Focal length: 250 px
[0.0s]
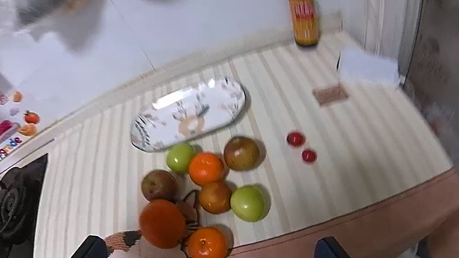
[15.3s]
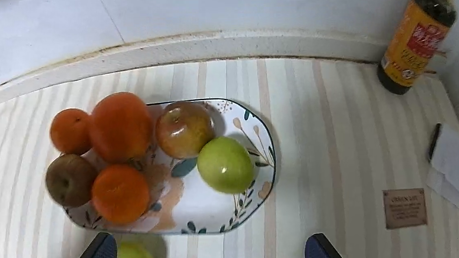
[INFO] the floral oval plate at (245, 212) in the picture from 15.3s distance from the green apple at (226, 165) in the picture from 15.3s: 0.053m.
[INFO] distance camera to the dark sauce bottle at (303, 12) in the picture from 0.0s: 0.477m.
